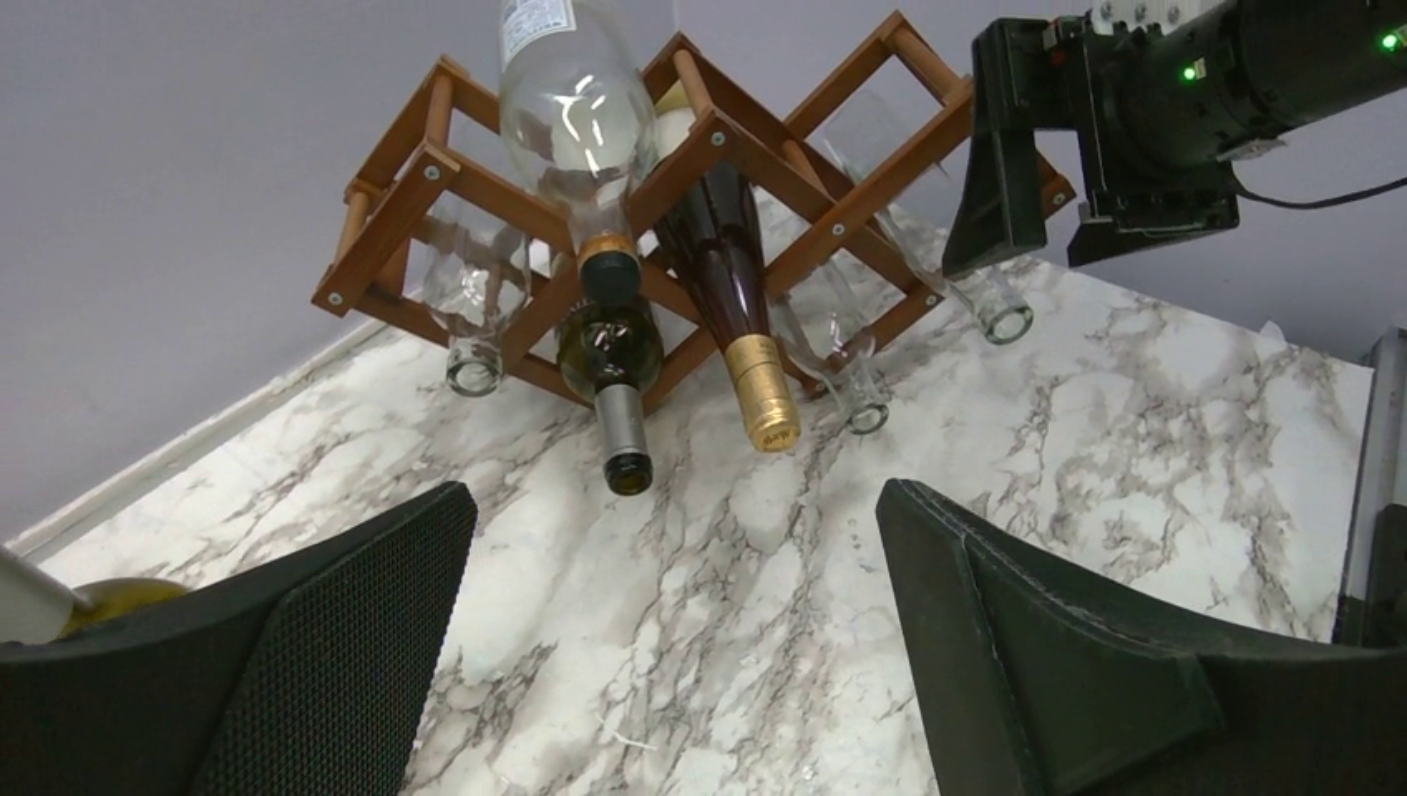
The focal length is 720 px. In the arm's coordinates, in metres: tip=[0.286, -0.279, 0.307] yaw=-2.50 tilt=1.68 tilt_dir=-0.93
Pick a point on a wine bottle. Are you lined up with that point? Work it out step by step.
Wine bottle: at (705, 231)
Spot straight below the gripper: below the picture
Gap right in the picture ≈ 0.005 m
Gap up in the picture ≈ 0.302 m
Picture right, in the arm's axes = (cos(yaw), sin(yaw)) = (cos(-2.50), sin(-2.50)) = (-0.801, -0.598)
Picture up, in the arm's axes = (-sin(yaw), cos(yaw)) = (0.598, -0.801)
Move = gap right · picture right + gap up · picture up = 0.005 · (-0.801, -0.598) + 0.302 · (0.598, -0.801) = (0.177, -0.245) m
Target = tip + move = (0.286, -0.279) + (0.177, -0.245) = (0.463, -0.524) m
Length of the move = √(0.177² + (-0.245)²) = 0.302 m
Lined up (within 0.02 m)? 0.302 ≥ 0.02, so no
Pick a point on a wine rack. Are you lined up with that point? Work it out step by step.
Wine rack: at (412, 169)
Spot straight below the gripper: below the picture
Gap right in the picture ≈ -0.148 m
Gap up in the picture ≈ 0.264 m
Picture right, in the arm's axes = (cos(yaw), sin(yaw)) = (cos(-2.50), sin(-2.50)) = (-0.801, -0.598)
Picture up, in the arm's axes = (-sin(yaw), cos(yaw)) = (0.598, -0.801)
Move = gap right · picture right + gap up · picture up = -0.148 · (-0.801, -0.598) + 0.264 · (0.598, -0.801) = (0.276, -0.123) m
Target = tip + move = (0.286, -0.279) + (0.276, -0.123) = (0.562, -0.402) m
Length of the move = √(0.276² + (-0.123)²) = 0.302 m
Lined up (within 0.02 m)? 0.302 ≥ 0.02, so no
